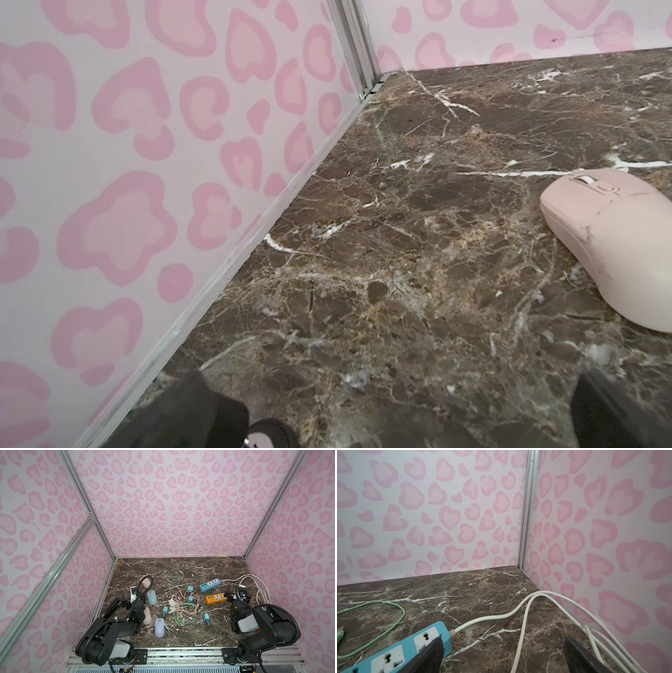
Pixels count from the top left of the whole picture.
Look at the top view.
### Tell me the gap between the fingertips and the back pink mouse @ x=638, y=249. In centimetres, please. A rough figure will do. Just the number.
16

